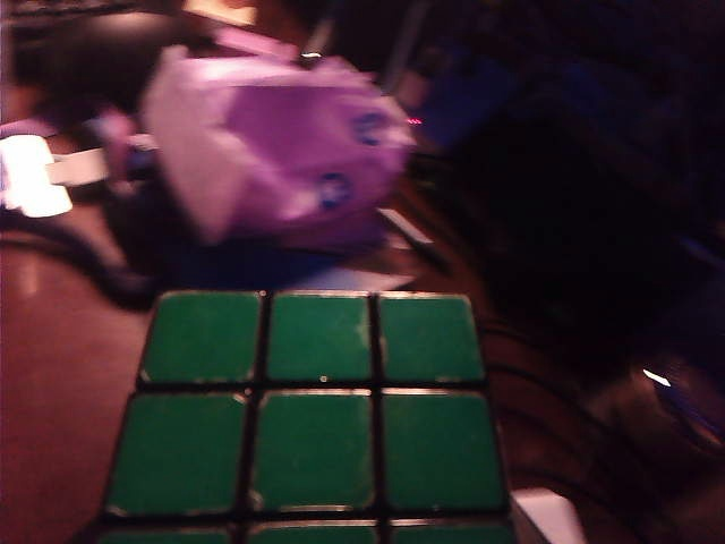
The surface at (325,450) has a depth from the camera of 7.7 cm.
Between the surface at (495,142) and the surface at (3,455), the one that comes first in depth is the surface at (3,455).
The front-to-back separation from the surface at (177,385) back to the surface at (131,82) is 26.6 cm.
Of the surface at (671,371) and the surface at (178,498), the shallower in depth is the surface at (178,498).
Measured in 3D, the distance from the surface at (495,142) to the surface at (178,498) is 48.5 cm.
